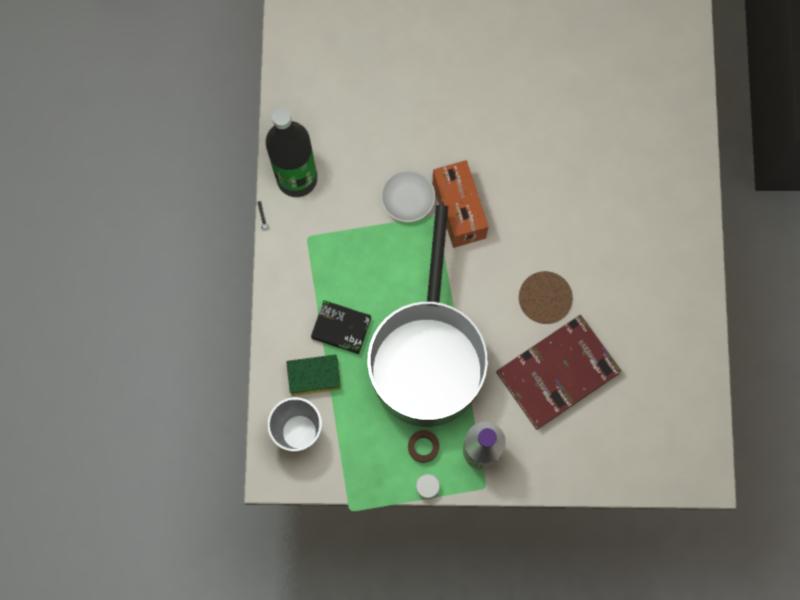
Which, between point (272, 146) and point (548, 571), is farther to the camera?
point (548, 571)

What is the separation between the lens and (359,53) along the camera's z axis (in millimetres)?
2428

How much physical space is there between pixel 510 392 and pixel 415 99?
0.574 meters

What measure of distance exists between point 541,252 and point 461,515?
799 millimetres

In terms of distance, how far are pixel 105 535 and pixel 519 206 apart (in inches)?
48.46

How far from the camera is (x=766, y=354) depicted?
296.9 cm

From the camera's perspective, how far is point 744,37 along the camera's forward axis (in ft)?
10.344

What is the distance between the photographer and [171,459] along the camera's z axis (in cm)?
292.1

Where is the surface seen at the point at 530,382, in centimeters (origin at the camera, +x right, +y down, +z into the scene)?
(22.7, 14.3, 225.4)

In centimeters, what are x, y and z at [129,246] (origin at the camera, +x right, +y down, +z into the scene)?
(-63.3, -12.5, 303.8)

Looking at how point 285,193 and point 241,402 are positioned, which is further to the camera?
point 241,402

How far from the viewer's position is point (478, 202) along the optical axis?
7.476 ft

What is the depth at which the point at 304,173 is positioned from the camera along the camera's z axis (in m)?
2.256

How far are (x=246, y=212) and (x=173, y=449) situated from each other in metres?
0.578

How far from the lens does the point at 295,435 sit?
2256 mm

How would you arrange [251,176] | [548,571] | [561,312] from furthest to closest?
[251,176], [548,571], [561,312]

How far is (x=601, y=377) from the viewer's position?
7.398 ft
